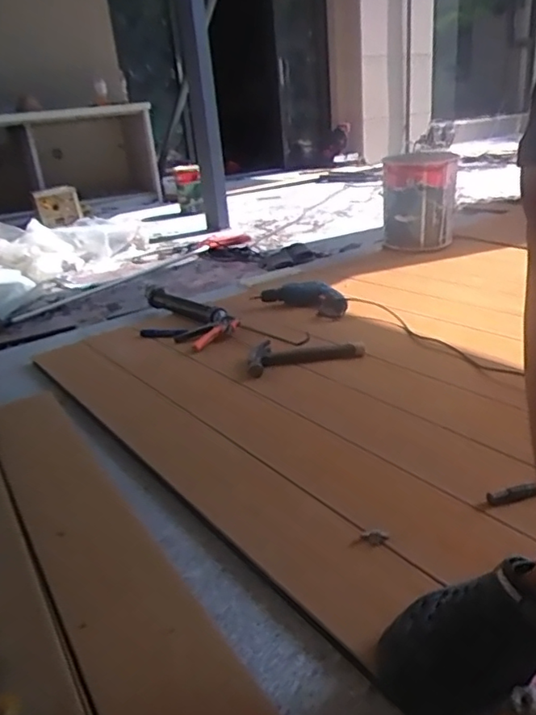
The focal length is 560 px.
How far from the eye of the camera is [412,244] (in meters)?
2.030

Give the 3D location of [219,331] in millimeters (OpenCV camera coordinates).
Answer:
(-122, -67, 1430)

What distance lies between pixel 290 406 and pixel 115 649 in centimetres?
61.4

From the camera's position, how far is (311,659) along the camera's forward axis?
63.9 cm

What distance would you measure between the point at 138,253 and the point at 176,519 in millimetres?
2021

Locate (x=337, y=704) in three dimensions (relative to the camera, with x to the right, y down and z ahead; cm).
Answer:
(7.3, 36.6, 59.1)

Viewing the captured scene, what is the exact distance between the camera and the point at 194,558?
0.801m

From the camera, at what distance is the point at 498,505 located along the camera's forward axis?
80.8 centimetres

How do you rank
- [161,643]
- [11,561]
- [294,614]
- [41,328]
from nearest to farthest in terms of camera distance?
[161,643]
[294,614]
[11,561]
[41,328]

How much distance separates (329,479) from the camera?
3.001 ft

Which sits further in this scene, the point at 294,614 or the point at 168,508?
the point at 168,508

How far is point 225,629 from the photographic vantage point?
27.06 inches

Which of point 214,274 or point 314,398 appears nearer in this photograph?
point 314,398

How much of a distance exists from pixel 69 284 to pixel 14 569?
1.353 metres

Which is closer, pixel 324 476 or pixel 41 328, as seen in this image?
pixel 324 476

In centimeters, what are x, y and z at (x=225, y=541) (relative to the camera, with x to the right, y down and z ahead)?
(-6.3, 27.4, 83.5)

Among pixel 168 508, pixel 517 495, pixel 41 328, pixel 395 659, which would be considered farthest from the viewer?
pixel 41 328

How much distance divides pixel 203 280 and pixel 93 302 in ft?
1.427

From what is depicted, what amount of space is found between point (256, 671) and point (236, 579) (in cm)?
14.2

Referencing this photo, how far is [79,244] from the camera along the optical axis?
2.617m

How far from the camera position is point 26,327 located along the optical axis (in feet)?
6.094

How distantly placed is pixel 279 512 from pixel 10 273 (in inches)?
64.75

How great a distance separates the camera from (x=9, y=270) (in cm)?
208.6
